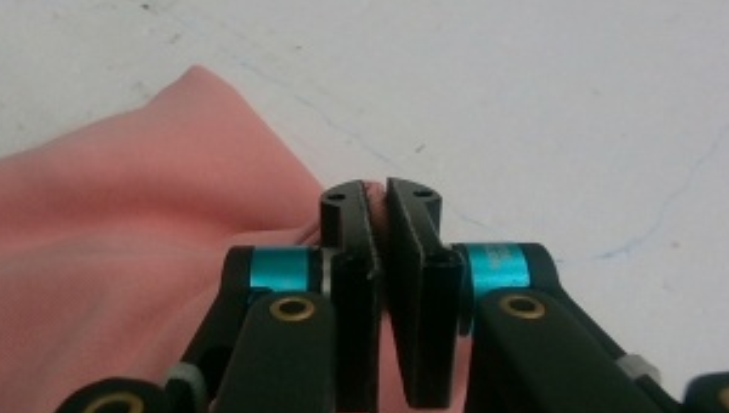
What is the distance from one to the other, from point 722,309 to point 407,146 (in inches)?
4.25

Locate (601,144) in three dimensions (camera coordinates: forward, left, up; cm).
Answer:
(19.6, -8.4, 2.2)

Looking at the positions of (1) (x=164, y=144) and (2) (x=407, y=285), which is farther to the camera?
(1) (x=164, y=144)

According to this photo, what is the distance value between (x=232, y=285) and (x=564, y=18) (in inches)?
8.32

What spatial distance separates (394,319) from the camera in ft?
0.324

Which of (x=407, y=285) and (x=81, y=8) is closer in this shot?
(x=407, y=285)

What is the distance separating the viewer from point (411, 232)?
9.1 centimetres

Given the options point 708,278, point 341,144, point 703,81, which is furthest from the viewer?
point 703,81

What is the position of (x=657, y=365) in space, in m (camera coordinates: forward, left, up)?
(0.148, -0.080, -0.044)

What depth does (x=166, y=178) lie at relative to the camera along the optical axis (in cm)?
16.9

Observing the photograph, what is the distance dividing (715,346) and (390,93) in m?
0.134

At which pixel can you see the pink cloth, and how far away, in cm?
(52, 304), 14.3 cm

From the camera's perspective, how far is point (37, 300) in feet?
0.469

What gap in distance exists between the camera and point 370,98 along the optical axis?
8.25 inches

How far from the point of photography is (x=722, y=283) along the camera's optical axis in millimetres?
164

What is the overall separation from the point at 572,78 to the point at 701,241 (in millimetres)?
79

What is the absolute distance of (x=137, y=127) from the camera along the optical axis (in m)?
0.181

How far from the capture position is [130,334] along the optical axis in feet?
0.451
